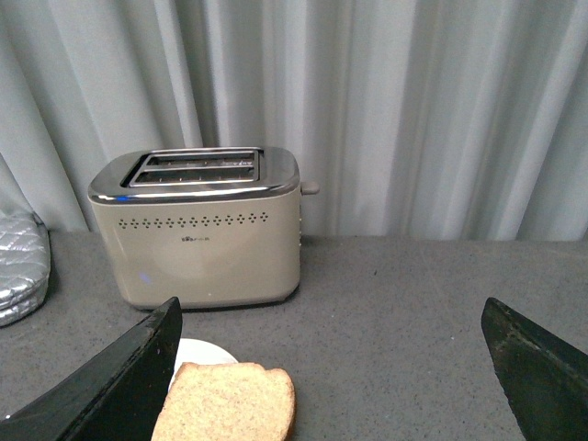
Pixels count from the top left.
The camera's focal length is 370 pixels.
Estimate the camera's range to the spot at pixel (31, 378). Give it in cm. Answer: 41.8
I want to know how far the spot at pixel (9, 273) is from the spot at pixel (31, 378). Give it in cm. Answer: 17.1
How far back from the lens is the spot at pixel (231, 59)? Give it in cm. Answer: 53.8
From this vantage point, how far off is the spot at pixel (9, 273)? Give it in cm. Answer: 50.8
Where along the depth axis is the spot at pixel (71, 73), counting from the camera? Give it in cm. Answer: 56.1
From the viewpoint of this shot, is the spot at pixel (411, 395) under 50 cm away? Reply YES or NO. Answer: YES.
